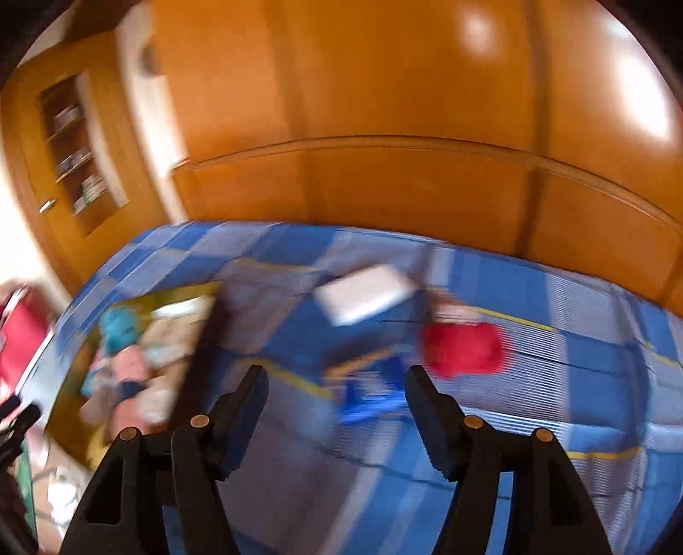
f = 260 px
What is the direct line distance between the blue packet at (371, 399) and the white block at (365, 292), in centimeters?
My estimate is 13.6 cm.
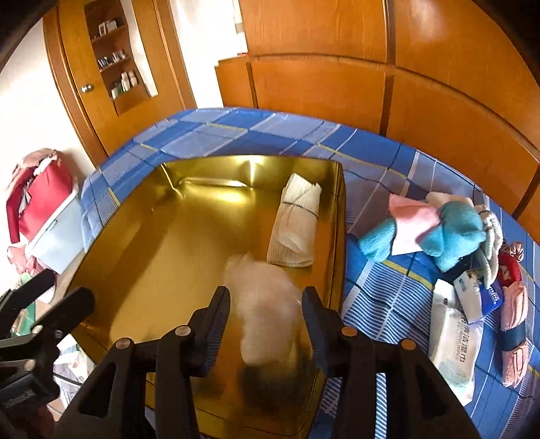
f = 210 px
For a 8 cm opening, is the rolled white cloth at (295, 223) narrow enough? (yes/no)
Yes.
